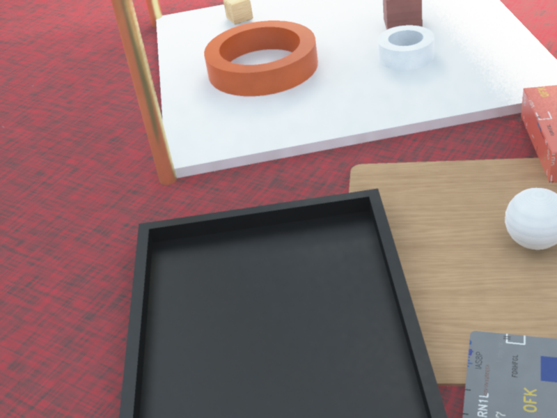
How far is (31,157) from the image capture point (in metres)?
0.692

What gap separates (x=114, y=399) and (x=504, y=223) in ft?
0.923

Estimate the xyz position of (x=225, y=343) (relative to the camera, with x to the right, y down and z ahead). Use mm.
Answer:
(-32, 82, 482)

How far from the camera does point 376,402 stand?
434 mm

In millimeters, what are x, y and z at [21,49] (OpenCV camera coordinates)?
(-284, -176, 875)

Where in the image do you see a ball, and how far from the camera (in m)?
(533, 218), 0.493 m

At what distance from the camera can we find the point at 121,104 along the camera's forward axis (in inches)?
29.47

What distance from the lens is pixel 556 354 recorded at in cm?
44.7

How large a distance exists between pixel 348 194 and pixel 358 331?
4.77 inches

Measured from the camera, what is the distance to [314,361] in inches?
18.20

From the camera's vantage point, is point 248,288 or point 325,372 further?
point 248,288

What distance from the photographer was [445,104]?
65.9 centimetres

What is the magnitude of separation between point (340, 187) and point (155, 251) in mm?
148

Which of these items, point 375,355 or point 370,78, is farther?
point 370,78

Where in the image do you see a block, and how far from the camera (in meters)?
[238, 10], 0.826 meters

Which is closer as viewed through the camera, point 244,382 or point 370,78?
point 244,382

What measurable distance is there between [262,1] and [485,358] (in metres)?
0.544

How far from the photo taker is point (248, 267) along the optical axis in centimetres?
53.5

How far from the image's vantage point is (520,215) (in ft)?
1.634
